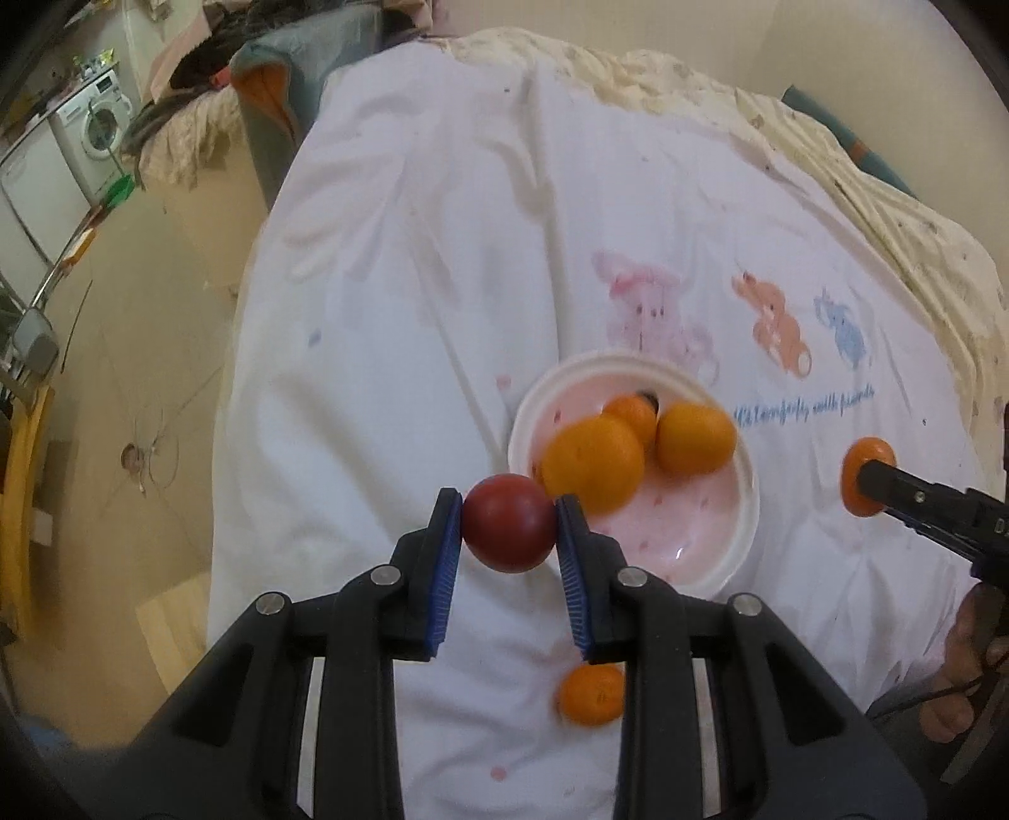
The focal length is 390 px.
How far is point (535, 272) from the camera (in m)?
0.326
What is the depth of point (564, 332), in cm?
30.9
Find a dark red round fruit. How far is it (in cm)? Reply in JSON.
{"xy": [509, 533], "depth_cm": 11.1}
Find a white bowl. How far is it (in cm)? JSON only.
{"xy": [726, 556], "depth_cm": 23.0}
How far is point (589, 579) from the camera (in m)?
0.078
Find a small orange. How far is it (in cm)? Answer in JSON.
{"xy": [590, 694], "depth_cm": 17.6}
